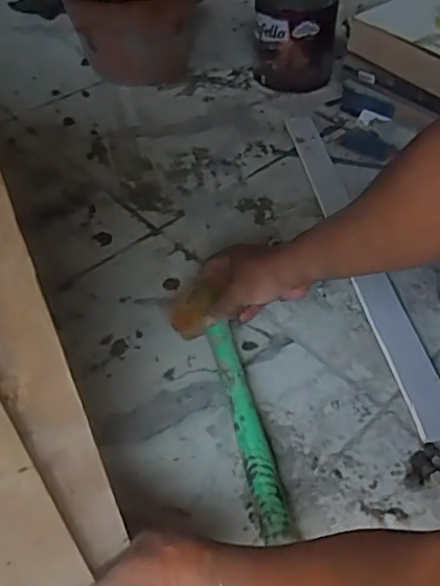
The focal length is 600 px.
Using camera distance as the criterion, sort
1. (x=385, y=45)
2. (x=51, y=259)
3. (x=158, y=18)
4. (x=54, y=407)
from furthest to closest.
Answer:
(x=158, y=18), (x=385, y=45), (x=51, y=259), (x=54, y=407)

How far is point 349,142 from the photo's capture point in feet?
3.346

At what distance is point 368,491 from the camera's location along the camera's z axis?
0.601 m

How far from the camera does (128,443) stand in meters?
0.641

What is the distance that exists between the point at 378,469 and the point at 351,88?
2.245 ft

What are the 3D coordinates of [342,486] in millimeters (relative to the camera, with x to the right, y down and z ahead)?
(122, 192, 605)

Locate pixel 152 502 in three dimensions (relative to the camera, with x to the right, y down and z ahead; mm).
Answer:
(-65, 201, 594)

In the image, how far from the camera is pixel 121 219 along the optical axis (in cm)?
89.1

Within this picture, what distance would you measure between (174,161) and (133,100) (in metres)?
0.203

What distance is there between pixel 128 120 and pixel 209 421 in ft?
2.025

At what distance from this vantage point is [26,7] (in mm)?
1392

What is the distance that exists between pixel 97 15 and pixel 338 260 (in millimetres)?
731

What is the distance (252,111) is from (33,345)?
869 mm

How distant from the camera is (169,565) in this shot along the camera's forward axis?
467 mm

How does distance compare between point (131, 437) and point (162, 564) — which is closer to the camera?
point (162, 564)

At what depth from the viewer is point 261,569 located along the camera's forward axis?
1.290 feet

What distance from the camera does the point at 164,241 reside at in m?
0.851

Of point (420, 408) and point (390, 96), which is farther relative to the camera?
point (390, 96)

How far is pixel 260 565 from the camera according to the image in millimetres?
399

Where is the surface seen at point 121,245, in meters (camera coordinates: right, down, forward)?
(-0.137, -0.066, 0.850)

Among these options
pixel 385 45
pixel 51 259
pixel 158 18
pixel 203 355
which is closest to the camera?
pixel 203 355

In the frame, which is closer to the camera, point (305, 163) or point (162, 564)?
point (162, 564)

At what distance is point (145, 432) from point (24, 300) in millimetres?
409
